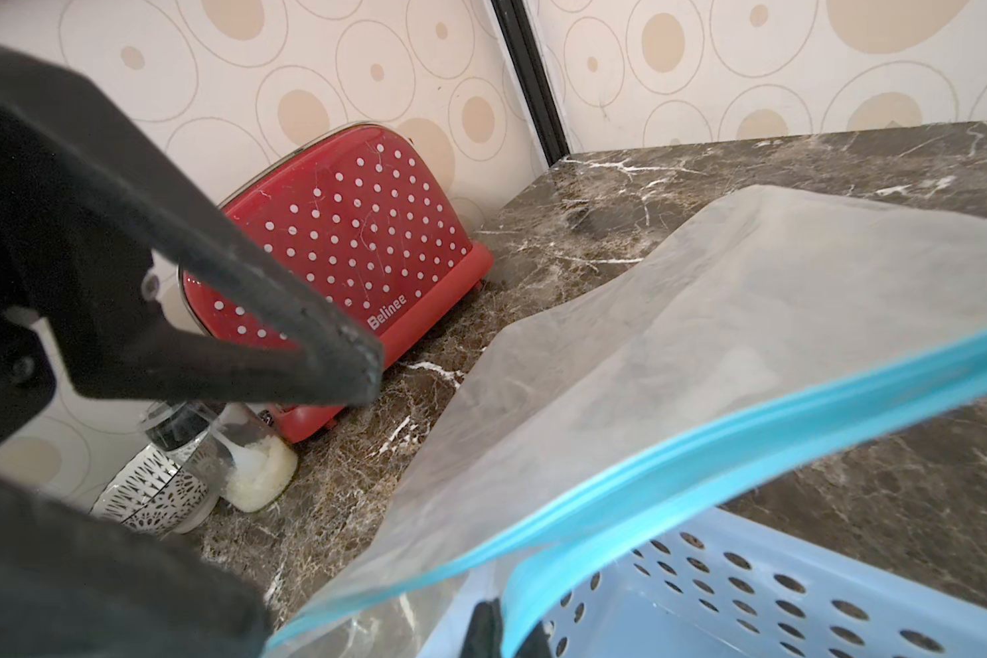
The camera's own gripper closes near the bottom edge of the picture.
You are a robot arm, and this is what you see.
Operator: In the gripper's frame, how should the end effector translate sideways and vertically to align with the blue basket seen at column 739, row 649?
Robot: 3.7 in right, then 3.5 in down.
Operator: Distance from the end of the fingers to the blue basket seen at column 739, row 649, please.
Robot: 5.5 in.
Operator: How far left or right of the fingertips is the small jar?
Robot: 9.3 in left.
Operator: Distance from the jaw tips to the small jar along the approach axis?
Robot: 9.2 in.
